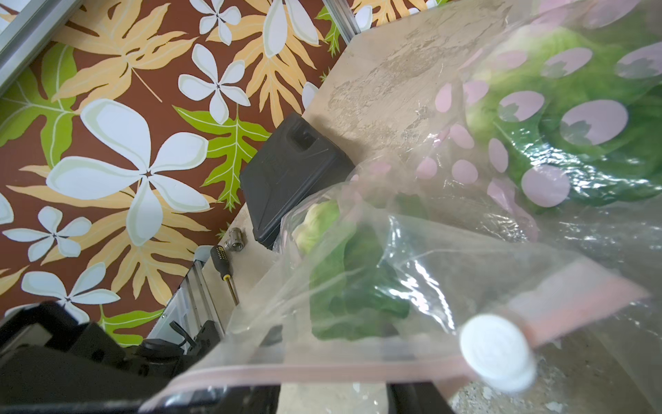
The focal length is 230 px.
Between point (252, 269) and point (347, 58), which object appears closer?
point (252, 269)

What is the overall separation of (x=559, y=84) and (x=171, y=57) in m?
0.591

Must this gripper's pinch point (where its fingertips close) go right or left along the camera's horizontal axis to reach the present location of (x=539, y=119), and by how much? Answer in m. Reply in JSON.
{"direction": "right", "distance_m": 0.140}

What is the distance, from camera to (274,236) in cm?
36.4

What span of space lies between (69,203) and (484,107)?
0.653m

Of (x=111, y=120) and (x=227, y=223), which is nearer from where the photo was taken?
(x=111, y=120)

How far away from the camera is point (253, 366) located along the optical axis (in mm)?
71

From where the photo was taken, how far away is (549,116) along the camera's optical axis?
0.495 ft

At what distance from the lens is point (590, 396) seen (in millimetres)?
153

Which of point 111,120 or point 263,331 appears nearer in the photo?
point 263,331

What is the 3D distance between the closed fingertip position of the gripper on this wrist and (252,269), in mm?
381

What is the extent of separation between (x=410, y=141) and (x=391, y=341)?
312 millimetres

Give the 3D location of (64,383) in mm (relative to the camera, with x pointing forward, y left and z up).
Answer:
(73, 84, -52)

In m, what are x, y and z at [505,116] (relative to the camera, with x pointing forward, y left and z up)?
(0.172, -0.130, 0.063)

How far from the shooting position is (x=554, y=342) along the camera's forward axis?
174 millimetres

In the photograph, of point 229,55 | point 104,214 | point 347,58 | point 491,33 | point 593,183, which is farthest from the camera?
point 347,58

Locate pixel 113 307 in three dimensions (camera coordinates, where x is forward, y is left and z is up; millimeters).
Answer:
(512, 479, -208)

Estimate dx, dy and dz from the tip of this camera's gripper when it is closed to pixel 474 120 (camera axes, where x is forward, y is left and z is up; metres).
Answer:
(0.101, -0.122, 0.119)

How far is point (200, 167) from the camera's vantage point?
1.787 feet

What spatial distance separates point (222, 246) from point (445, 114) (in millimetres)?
517

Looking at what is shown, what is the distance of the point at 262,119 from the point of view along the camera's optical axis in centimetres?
60.4

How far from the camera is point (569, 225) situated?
15.4 cm

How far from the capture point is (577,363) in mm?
162

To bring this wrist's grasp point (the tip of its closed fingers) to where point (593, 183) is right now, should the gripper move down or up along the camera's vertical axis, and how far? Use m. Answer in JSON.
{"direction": "up", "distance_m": 0.063}

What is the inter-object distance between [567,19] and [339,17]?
0.598 m

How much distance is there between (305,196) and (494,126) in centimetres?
23.9

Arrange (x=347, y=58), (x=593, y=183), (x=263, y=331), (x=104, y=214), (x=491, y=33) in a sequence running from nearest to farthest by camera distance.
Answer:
(x=263, y=331)
(x=593, y=183)
(x=491, y=33)
(x=104, y=214)
(x=347, y=58)
